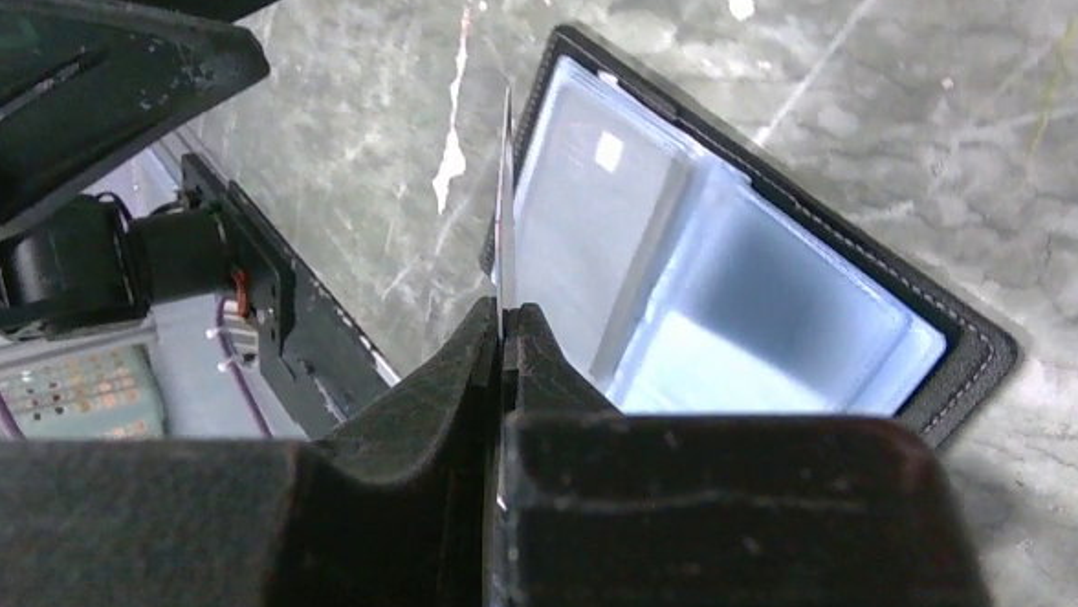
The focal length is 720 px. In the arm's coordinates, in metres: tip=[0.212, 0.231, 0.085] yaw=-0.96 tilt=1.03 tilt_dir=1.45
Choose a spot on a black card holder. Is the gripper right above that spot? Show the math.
Black card holder: pixel (978, 358)
Where the gripper would land: (737, 242)
Gap right in the image ~ 0.061 m
Gap up in the image ~ -0.012 m
Image right, in the arm's axes = (cos(yaw), sin(yaw)) = (cos(-0.96), sin(-0.96)) = (0.574, -0.819)
Image up, in the arm's axes = (-sin(yaw), cos(yaw)) = (0.819, 0.574)
Move = gap right * image right + gap up * image up = 0.061 * (0.574, -0.819) + (-0.012) * (0.819, 0.574) = (0.025, -0.057) m
Target = tip + move = (0.212, 0.231) + (0.025, -0.057) = (0.237, 0.174) m
Length of the move = sqrt(0.025**2 + (-0.057)**2) = 0.062 m
Lined up (within 0.02 m)? 0.062 >= 0.02, so no
